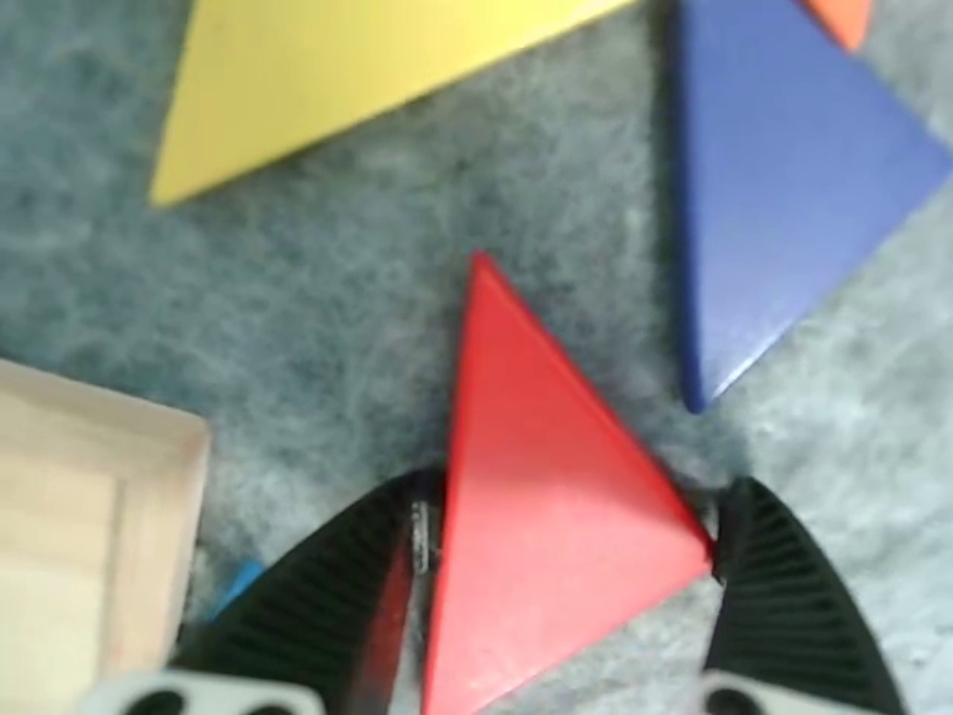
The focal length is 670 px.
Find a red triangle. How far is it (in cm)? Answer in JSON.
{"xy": [544, 508], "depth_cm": 10.6}
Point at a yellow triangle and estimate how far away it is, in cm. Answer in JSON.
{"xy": [359, 67], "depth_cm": 8.4}
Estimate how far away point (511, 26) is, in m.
0.08
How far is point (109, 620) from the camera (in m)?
0.13
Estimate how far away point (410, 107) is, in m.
0.09
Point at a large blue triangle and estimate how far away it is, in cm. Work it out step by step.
Location: (782, 166)
Edges: (674, 207), (924, 200)
Size in the image = sqrt((924 - 674)^2 + (207 - 200)^2) = 250 px
True size: about 3.2 cm
Depth = focal length * true size / size in the image = 670 * 3.2 / 250 = 8.6 cm
